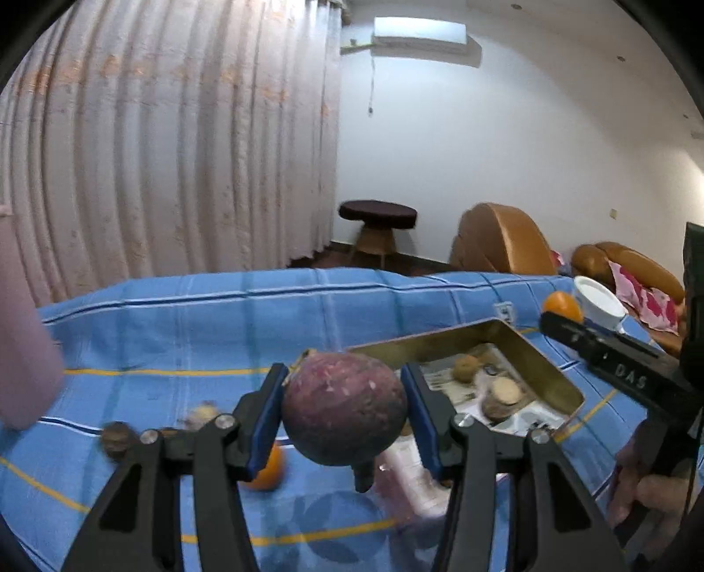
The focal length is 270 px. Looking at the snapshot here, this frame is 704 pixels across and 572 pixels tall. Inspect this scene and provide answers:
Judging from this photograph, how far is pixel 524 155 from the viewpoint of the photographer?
1736mm

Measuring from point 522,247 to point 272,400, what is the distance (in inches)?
50.63

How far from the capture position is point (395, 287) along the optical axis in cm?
29.9

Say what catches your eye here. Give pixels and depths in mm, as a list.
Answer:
- round dark purple fruit (346, 409): 86 mm
- gold metal tray (546, 361): 213 mm

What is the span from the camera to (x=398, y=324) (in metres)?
0.281

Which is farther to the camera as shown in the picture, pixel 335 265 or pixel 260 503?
pixel 335 265

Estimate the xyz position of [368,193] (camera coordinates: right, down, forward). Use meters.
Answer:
(0.222, -0.988, 2.331)

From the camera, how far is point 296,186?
1.796m

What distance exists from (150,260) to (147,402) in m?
0.957

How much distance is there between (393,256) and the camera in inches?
86.84

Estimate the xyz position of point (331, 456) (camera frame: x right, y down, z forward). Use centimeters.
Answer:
(-0.5, 5.7, 8.7)

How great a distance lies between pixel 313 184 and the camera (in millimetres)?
1973

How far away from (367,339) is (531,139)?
2.597 m

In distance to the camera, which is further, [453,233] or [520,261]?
[453,233]

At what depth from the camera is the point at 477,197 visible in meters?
2.072

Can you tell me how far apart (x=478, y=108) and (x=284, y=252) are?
6.789ft

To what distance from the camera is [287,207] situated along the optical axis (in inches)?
69.65

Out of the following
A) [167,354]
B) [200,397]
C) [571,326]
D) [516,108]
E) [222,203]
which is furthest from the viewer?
[516,108]
